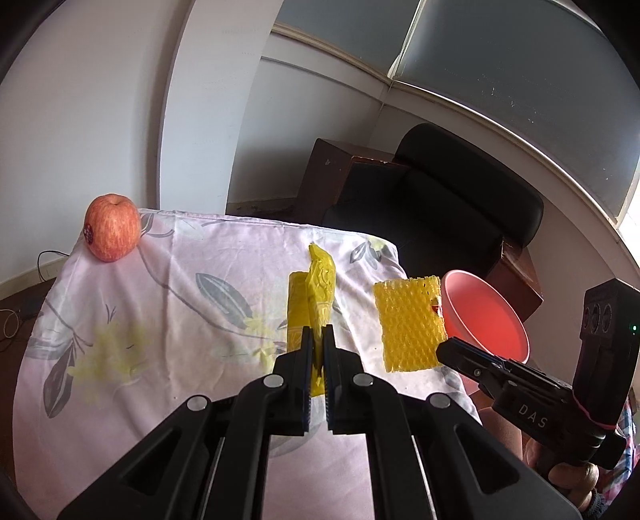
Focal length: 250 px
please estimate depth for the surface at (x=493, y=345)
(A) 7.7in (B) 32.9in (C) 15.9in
(C)
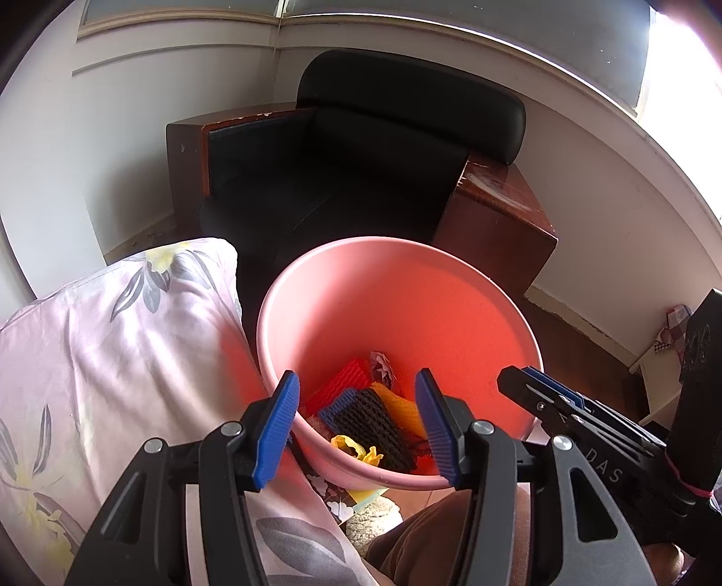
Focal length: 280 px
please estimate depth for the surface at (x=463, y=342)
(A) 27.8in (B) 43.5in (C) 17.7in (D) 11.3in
(D)
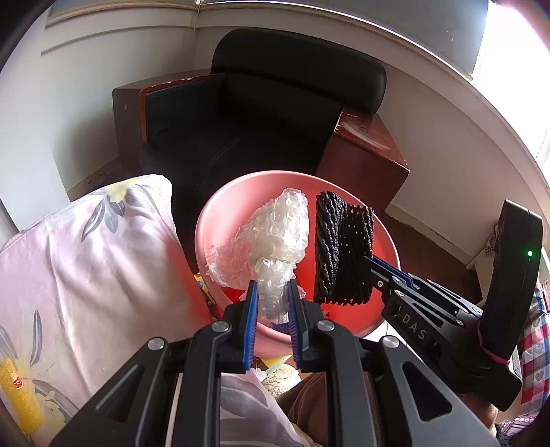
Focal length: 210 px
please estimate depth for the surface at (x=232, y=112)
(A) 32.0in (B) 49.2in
(A)
